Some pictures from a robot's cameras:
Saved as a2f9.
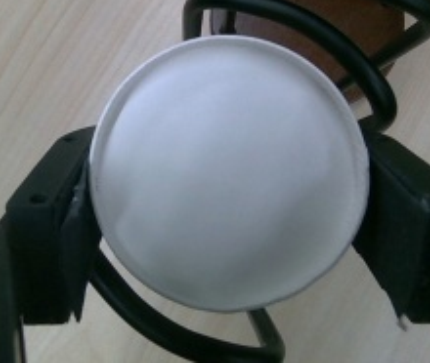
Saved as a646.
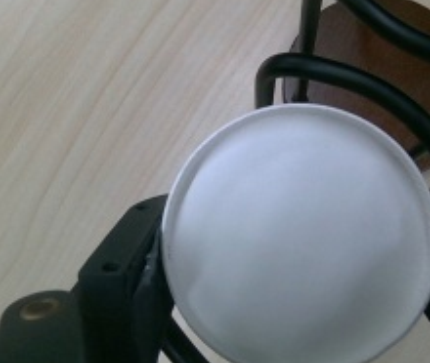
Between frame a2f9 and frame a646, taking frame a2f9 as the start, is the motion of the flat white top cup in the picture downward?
yes
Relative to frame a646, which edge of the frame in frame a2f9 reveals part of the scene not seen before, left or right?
right
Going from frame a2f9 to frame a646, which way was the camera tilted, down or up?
up
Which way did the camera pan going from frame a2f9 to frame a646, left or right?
left
